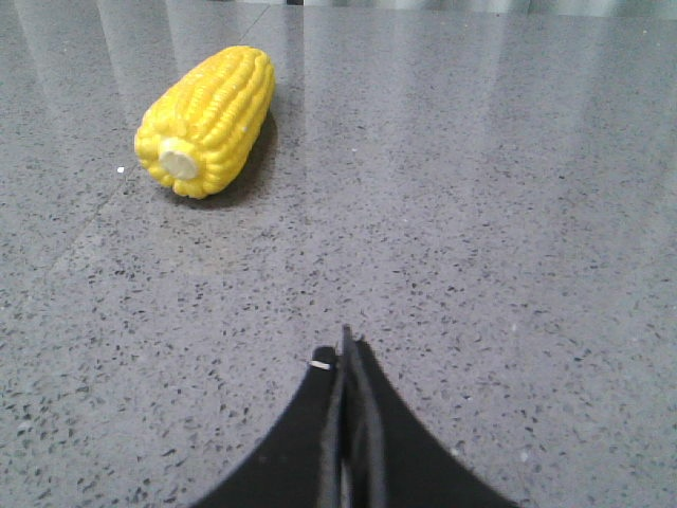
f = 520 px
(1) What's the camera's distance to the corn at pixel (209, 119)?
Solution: Approx. 24.1 cm.
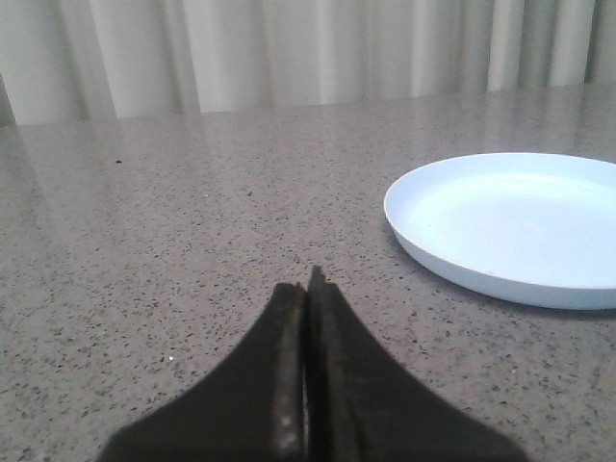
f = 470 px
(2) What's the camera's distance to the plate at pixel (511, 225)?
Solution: Approx. 31.4 cm.
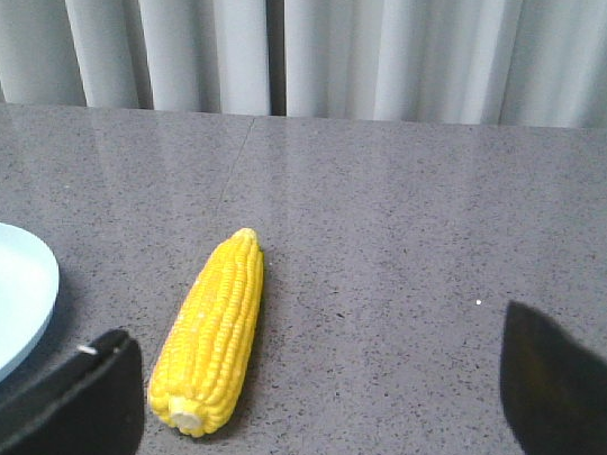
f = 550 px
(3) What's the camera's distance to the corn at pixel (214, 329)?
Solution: Approx. 33.2 cm.
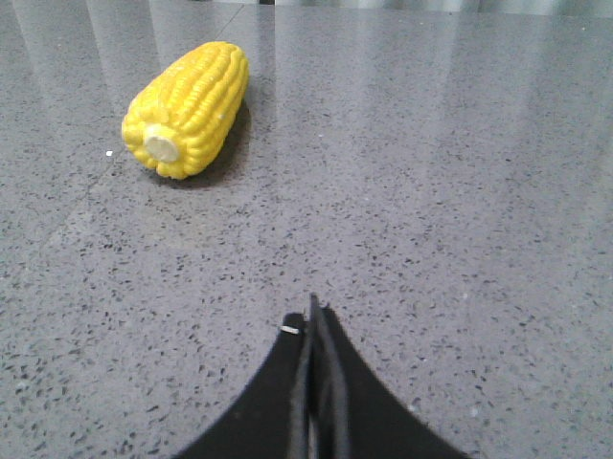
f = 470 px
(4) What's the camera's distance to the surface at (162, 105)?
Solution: Approx. 23.8 cm.
